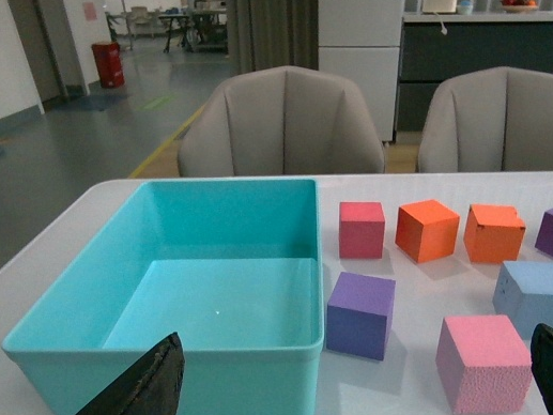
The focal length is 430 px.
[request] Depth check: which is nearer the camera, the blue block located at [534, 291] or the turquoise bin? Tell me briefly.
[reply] The nearer one is the blue block.
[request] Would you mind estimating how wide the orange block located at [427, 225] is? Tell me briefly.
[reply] 7.8 cm
